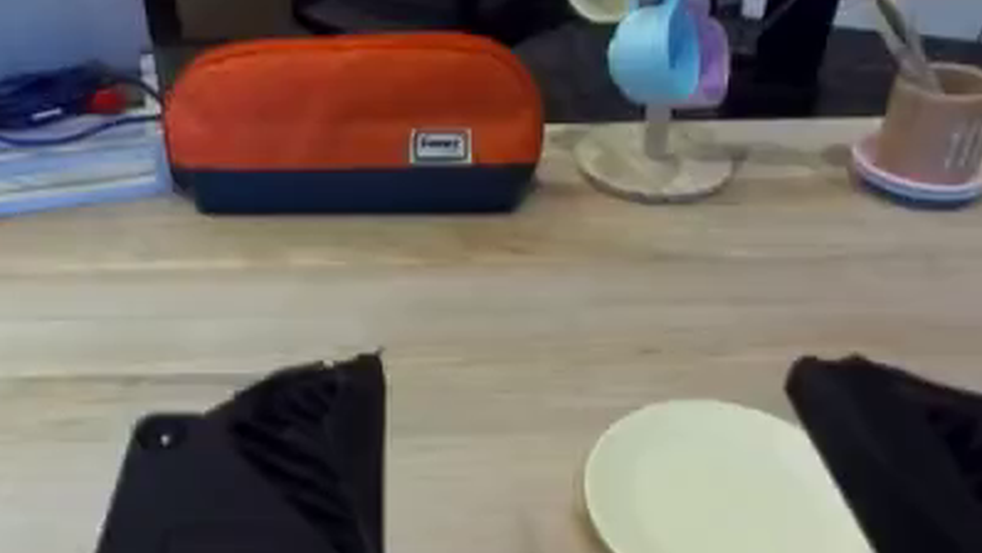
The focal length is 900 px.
Determine whether the orange pouch at (346,124) is narrower than 5.4 in. (Y/N)
Y.
how long is the orange pouch at (346,124) actually, not in the image
No need to be exact. Reply in plain English.
I make the orange pouch at (346,124) about 9 in.
I want to know how far the orange pouch at (346,124) is from the pale cream-yellow plate at (724,522). No need to be exact. Reply in plain English.
The distance is about 12 in.
Which is more close to camera, the orange pouch at (346,124) or the pale cream-yellow plate at (724,522)? Reply in plain English.
It looks like the pale cream-yellow plate is nearer.
